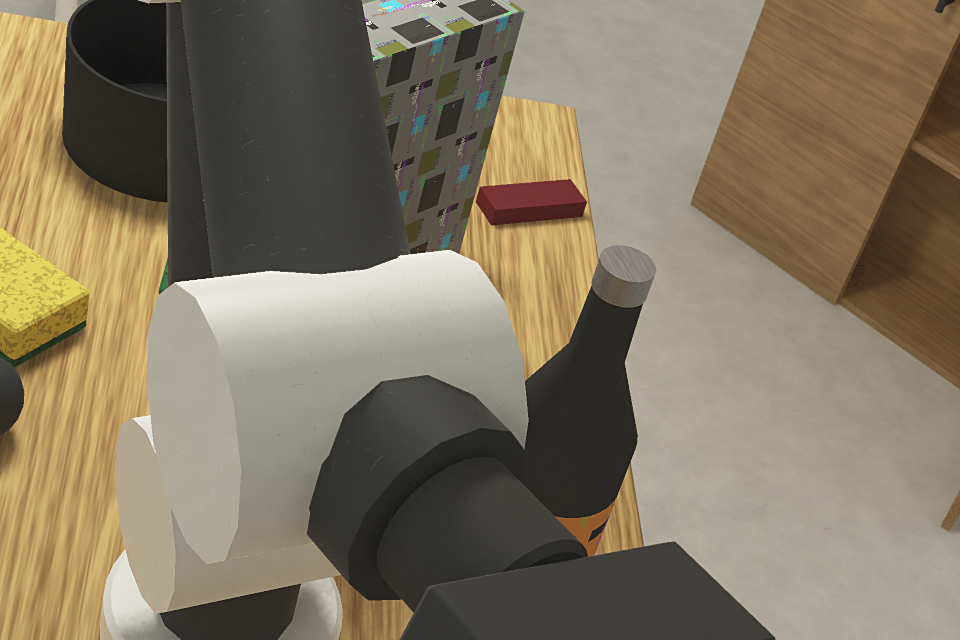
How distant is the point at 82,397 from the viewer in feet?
3.701

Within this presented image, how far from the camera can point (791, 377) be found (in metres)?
2.463

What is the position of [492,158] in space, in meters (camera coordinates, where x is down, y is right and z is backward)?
(-0.140, 0.011, -1.457)

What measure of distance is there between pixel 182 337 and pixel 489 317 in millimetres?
115

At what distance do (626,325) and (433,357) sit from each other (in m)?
0.271

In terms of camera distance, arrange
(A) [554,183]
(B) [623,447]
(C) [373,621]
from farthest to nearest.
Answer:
(A) [554,183] → (C) [373,621] → (B) [623,447]

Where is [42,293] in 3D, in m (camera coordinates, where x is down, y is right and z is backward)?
(-0.018, -0.299, -1.147)

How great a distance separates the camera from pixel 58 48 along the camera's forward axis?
4.722ft

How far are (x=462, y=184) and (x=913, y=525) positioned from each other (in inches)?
51.08

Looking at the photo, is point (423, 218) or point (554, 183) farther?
point (554, 183)

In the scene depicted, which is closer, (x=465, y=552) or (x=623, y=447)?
(x=465, y=552)

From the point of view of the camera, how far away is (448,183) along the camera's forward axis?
1.172 m

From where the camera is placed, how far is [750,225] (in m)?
2.680

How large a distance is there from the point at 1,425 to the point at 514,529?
0.575 metres

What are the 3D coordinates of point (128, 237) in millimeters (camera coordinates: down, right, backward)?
(-62, -265, -1267)

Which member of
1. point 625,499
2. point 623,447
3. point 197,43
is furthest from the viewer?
point 625,499

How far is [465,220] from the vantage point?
4.002ft

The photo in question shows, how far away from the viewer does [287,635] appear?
0.969 metres

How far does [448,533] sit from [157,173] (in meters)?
0.775

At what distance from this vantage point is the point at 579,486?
2.993 ft

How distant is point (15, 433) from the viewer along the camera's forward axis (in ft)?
3.576

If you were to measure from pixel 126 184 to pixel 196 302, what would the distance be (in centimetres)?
72.6
